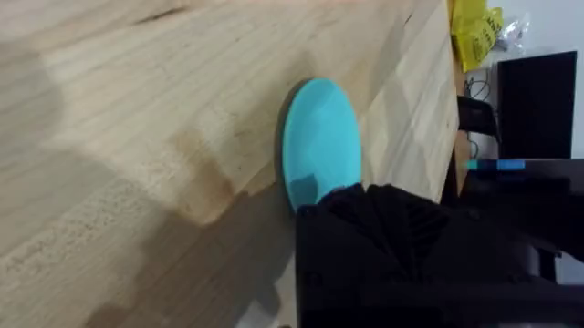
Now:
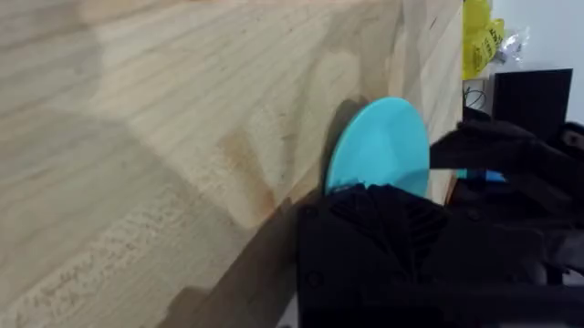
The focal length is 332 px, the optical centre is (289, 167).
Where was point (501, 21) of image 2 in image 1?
[499, 10]
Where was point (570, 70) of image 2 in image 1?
[575, 53]
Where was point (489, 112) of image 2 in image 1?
[494, 103]
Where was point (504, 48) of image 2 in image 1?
[504, 36]
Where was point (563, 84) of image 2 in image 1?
[569, 68]
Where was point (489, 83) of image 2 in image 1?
[492, 72]
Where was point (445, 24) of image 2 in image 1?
[425, 18]
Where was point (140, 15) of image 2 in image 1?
[85, 39]
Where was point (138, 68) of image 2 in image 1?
[86, 82]
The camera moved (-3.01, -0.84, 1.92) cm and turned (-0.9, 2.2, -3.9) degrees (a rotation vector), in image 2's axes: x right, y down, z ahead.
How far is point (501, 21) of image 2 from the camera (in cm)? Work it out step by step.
In image 1: (499, 10)
Lens distortion: small
Corrected for the turn = (499, 10) rotated by (0.9, -2.2, 3.9) degrees = (493, 21)
Shift in x = 493 − 501 = -8 px, too small to triangulate
Depth by eye ≈ 179.8 cm
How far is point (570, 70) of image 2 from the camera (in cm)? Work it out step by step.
In image 1: (575, 53)
Lens distortion: small
Corrected for the turn = (575, 53) rotated by (0.9, -2.2, 3.9) degrees = (562, 70)
Shift in x = 562 − 570 = -8 px, too small to triangulate
Depth by eye ≈ 176.6 cm
